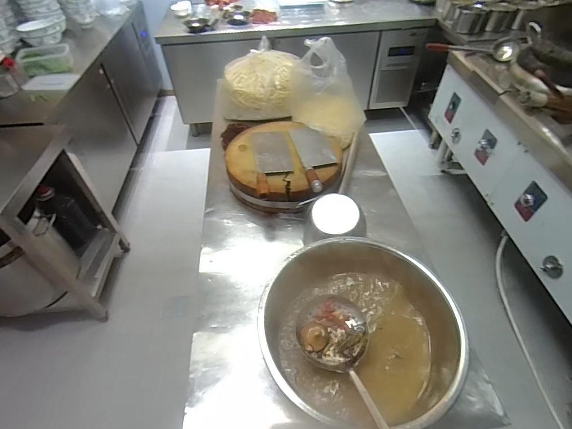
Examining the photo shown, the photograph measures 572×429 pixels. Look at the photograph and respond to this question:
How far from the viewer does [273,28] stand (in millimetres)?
2273

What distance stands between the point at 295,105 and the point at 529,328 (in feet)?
5.107

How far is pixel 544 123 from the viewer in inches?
49.25

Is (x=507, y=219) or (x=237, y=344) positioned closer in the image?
(x=237, y=344)

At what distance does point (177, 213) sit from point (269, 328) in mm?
1662

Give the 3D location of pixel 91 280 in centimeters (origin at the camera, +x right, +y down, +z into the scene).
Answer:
(-90.1, 30.5, 147.2)

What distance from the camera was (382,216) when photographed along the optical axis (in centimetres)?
93.6

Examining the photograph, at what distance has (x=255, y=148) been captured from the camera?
1.015m

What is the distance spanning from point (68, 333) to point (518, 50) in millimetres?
2757

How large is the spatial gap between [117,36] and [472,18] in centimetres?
246.8

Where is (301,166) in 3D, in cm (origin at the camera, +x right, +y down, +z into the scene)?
(4.6, -14.6, 95.7)

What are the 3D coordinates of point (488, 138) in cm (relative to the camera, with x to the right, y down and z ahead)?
(97.1, -36.5, 152.6)

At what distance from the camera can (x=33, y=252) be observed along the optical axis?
120.0 centimetres

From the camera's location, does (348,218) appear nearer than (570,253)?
Yes

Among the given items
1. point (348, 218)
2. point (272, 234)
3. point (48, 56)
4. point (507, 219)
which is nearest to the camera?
point (348, 218)

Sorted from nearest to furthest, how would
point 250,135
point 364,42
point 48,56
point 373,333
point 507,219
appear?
point 373,333 < point 250,135 < point 507,219 < point 48,56 < point 364,42

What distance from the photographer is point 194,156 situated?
8.222ft

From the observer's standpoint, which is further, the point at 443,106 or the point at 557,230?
the point at 443,106

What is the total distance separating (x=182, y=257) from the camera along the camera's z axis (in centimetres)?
189.2

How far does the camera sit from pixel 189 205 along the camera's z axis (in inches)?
86.74

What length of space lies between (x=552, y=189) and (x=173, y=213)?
197.7cm

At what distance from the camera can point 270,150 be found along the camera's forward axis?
1007 millimetres

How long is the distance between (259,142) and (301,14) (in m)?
1.935
